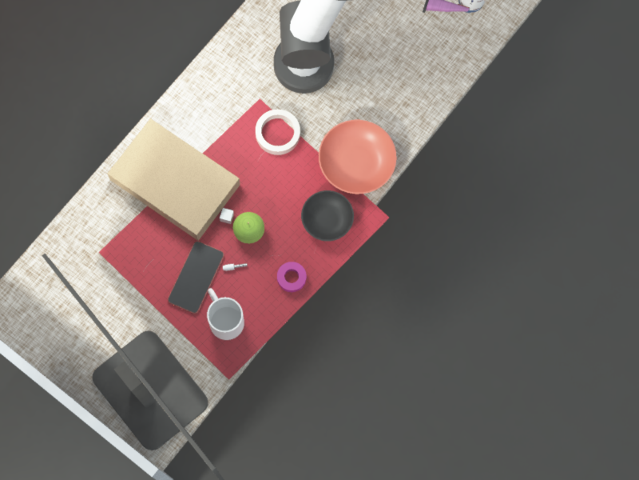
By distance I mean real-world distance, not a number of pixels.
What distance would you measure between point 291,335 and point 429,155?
0.65m

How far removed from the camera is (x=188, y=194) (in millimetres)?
2691

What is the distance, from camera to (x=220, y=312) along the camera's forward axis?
2670mm

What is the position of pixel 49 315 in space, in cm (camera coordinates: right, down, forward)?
(-59.0, 16.5, 266.2)

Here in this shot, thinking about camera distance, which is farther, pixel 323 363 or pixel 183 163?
pixel 323 363

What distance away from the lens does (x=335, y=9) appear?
245.7 centimetres

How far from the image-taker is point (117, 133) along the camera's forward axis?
3.46 metres

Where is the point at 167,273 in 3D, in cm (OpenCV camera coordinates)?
(-33.7, 7.3, 269.3)

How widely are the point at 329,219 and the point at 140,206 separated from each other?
42.4 centimetres

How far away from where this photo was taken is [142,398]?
2487 millimetres

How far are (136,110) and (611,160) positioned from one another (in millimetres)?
1362

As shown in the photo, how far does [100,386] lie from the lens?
261.6 cm

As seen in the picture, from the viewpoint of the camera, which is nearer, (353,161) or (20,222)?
(353,161)

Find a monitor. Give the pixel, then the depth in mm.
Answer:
(158, 375), 2625 mm

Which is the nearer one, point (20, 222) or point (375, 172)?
point (375, 172)

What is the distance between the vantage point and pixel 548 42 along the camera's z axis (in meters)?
3.56

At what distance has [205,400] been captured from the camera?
2614 millimetres

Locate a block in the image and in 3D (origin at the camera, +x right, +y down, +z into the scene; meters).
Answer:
(227, 216), at (-0.205, -0.052, 2.705)

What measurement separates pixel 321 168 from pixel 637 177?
1.17 m
